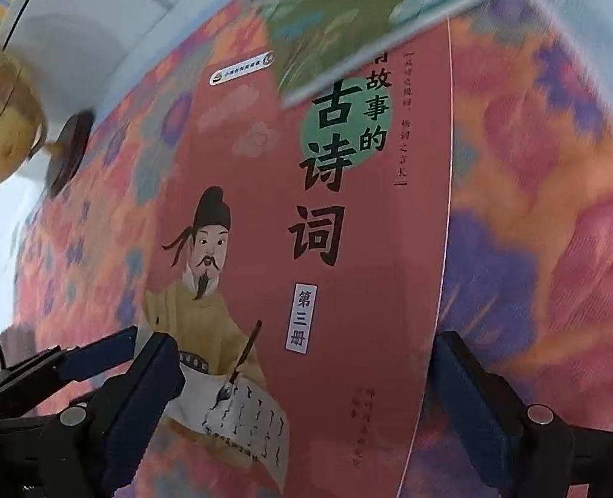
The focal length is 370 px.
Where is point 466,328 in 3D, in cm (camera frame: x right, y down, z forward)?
(5.1, 2.5, 10.9)

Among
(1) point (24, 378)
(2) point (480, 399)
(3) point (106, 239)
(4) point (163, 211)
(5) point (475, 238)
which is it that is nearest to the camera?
(2) point (480, 399)

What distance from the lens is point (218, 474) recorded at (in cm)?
15.7

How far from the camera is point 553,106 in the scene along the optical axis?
103 millimetres

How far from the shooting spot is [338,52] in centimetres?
15.9

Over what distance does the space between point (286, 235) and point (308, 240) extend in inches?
0.47

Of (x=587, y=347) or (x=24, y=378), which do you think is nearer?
(x=587, y=347)

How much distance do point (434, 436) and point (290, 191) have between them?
115 mm

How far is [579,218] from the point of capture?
0.093m

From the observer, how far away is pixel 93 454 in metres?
0.062

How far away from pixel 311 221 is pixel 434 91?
73 mm

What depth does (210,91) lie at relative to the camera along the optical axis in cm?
22.6

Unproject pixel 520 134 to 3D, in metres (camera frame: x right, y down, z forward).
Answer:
(0.074, -0.039, 0.109)

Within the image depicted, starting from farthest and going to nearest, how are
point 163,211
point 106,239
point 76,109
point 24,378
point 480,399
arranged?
point 76,109
point 106,239
point 163,211
point 24,378
point 480,399

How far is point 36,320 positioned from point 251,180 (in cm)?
39.5

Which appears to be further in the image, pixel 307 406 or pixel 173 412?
pixel 173 412

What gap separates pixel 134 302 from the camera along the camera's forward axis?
0.231 m

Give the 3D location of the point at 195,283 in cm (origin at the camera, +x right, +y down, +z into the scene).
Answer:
(-5.8, 1.9, 19.0)

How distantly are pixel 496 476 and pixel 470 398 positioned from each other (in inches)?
0.92

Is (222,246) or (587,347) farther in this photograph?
(222,246)

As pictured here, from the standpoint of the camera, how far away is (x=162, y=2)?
35.5 cm

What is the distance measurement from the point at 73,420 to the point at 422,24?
0.595ft

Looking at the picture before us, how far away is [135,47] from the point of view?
40.5cm
